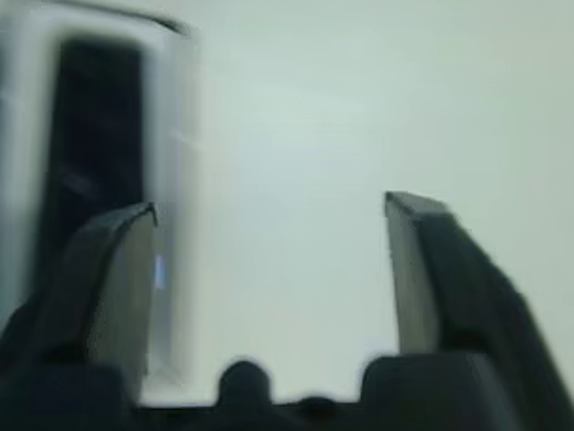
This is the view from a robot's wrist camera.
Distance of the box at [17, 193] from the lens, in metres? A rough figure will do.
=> 0.15 m
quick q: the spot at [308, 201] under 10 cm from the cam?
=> No
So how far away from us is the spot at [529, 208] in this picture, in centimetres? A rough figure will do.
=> 27 cm
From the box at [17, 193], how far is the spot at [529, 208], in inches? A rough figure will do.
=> 9 in
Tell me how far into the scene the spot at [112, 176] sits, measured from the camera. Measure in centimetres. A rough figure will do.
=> 16 cm
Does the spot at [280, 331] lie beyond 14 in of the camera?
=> No
